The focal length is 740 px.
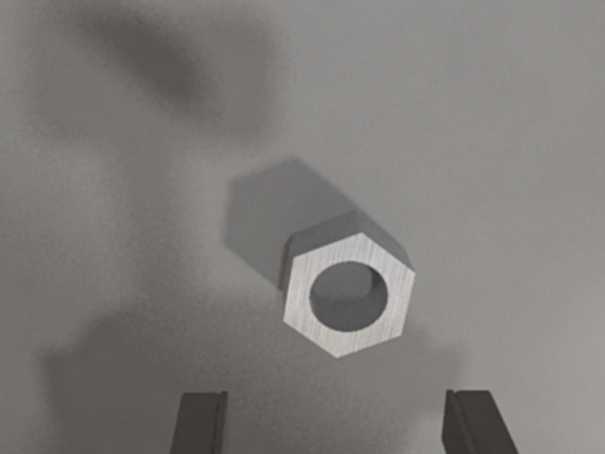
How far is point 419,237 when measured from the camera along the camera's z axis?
16.6cm

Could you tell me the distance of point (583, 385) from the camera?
0.18 m

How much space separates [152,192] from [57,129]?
0.076 ft

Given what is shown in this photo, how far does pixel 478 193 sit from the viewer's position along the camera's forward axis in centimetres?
16.3

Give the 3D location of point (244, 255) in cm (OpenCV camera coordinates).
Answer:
(-1.3, 0.6, 16.6)

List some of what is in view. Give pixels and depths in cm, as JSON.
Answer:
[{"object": "tray", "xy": [255, 122], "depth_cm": 15.6}, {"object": "nut", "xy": [360, 314], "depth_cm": 16.5}]

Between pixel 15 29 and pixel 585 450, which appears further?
pixel 585 450

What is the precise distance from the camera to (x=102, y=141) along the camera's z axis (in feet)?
0.51

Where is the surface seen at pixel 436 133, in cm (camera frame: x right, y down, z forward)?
(2.8, -2.0, 15.8)

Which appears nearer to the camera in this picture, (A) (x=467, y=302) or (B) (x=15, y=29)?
(B) (x=15, y=29)

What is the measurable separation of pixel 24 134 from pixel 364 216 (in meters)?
0.07

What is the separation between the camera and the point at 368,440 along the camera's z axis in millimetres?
186

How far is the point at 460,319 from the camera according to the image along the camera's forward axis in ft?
0.57

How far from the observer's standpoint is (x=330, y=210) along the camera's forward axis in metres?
0.16

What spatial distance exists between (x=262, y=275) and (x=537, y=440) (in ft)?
0.28

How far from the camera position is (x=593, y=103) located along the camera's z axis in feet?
0.51

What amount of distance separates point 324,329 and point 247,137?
0.144ft
